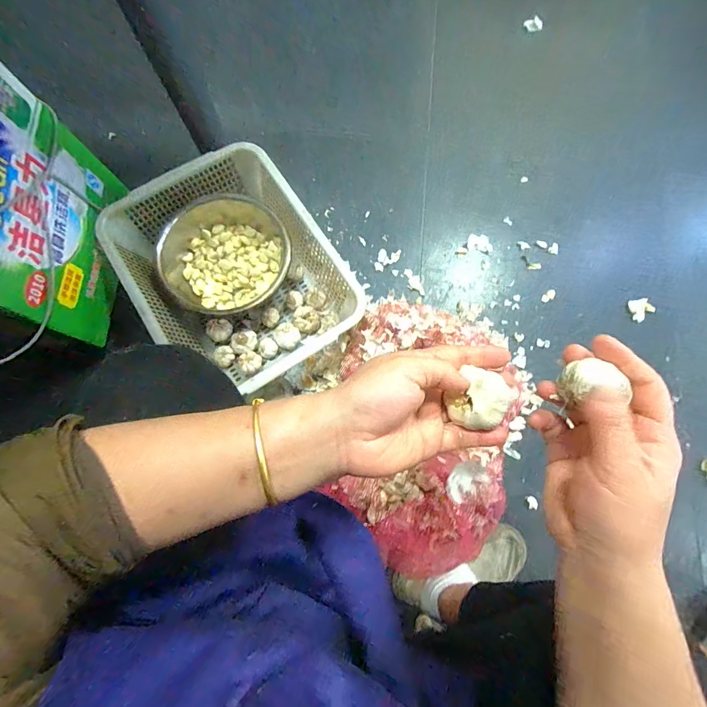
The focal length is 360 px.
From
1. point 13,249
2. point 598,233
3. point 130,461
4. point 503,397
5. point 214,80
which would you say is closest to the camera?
point 130,461

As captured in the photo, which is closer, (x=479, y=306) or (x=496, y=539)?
(x=496, y=539)

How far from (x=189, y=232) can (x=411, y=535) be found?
76.8cm

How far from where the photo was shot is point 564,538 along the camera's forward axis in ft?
0.779

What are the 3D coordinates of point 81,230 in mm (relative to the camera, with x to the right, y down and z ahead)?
(-513, -232, 683)

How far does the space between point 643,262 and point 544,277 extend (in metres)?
0.261

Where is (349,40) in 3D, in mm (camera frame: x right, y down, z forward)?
(-10, -713, 825)

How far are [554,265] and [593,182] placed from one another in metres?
0.273

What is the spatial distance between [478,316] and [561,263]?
0.248 metres

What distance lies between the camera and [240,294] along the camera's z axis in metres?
0.809

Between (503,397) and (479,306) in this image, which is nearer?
(503,397)

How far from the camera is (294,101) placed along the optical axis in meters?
0.862

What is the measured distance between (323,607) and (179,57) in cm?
92.9

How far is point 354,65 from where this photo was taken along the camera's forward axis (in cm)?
85.6

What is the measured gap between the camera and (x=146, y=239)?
773mm

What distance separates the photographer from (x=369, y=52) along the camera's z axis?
0.846m

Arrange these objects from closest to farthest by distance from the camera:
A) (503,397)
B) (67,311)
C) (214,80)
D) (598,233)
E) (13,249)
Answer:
(503,397)
(13,249)
(67,311)
(214,80)
(598,233)

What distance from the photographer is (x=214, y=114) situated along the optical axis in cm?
79.3

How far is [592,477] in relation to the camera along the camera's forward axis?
0.216 meters

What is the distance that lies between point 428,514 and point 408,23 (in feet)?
3.476

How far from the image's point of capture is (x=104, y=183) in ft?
2.462

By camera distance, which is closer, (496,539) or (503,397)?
(503,397)

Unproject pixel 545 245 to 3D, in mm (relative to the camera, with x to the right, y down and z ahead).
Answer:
(456, -256, 860)
